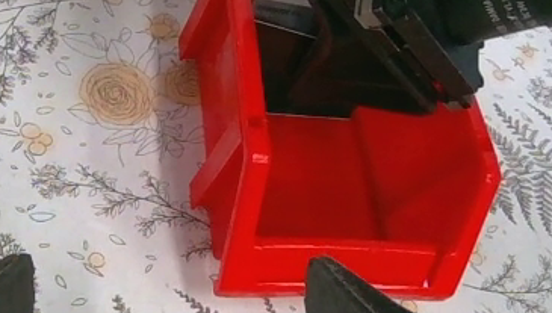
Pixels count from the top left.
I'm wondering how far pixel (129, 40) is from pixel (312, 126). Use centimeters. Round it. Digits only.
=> 11
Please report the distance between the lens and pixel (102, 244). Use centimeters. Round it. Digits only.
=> 29
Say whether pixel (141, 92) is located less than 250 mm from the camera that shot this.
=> no
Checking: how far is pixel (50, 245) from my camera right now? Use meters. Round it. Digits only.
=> 0.28
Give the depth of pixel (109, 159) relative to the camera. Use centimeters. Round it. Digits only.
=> 32
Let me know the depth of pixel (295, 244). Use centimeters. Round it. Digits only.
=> 28
